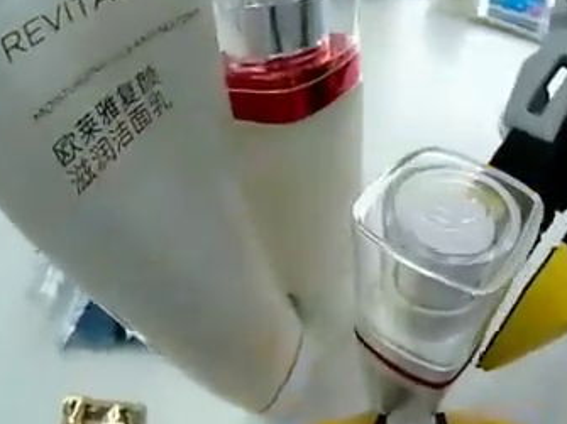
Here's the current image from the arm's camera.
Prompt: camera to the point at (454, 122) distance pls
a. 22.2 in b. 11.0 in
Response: b. 11.0 in

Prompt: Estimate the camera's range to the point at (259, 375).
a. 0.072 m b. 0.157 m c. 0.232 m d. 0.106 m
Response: d. 0.106 m

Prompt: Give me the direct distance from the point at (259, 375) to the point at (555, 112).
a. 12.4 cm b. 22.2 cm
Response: a. 12.4 cm

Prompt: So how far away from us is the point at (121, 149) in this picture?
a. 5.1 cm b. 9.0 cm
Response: a. 5.1 cm

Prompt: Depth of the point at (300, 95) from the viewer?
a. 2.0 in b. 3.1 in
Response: b. 3.1 in

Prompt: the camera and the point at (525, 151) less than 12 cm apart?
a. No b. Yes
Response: b. Yes

